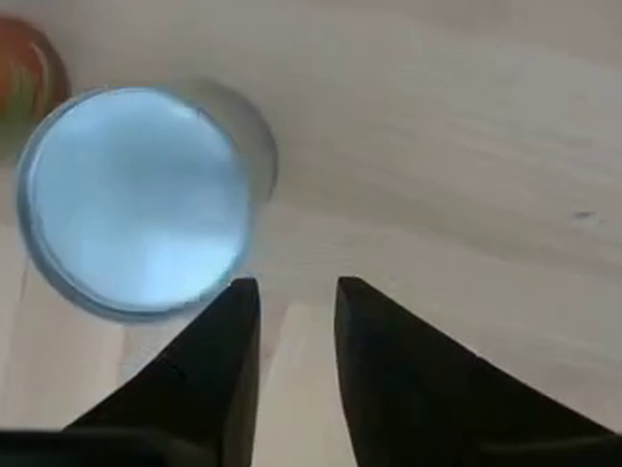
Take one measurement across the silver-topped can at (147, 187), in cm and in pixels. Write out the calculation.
Physical size: about 6.6 cm
Opposite edges: (137, 87), (161, 320)
Size in the image = sqrt((161 - 137)^2 + (320 - 87)^2) = 234 px
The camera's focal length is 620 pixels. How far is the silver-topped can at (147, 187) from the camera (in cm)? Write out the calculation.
Distance from the camera = focal length * physical size / size in the image = 620 * 6.6 / 234 = 17.5 cm
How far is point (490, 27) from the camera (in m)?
0.243
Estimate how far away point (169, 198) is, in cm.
17.3
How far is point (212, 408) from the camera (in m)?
0.062
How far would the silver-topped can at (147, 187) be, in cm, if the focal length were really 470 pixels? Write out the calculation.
Distance from the camera = focal length * physical size / size in the image = 470 * 6.6 / 234 = 13.3 cm
